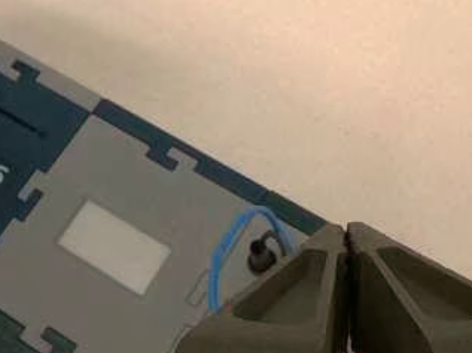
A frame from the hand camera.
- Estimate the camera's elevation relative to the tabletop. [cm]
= 37.6
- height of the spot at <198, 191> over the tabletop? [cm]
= 8.6
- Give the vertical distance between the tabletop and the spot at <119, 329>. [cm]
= 8.5
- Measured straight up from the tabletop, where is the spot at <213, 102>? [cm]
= 0.0
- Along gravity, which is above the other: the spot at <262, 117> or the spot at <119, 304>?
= spot at <119, 304>
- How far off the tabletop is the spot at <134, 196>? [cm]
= 8.5
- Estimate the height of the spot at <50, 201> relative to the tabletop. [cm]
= 8.5
